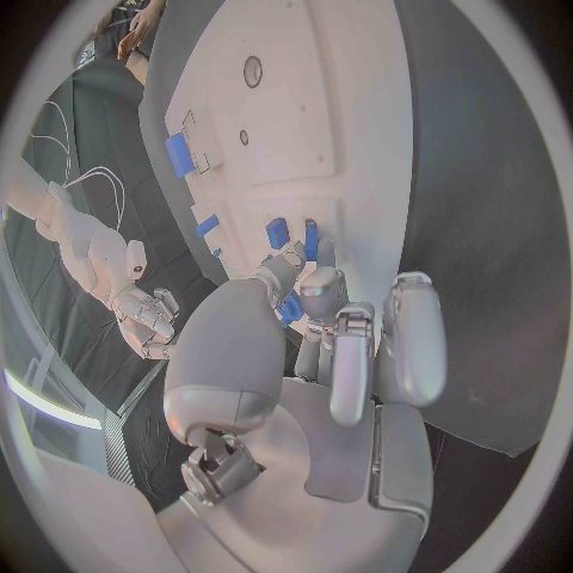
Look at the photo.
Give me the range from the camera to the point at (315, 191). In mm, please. 121
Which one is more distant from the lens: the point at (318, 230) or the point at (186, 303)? point at (186, 303)
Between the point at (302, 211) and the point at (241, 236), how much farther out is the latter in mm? 110
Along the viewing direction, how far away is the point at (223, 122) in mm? 131
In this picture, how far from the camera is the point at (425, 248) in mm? 92
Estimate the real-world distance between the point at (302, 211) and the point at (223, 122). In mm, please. 124
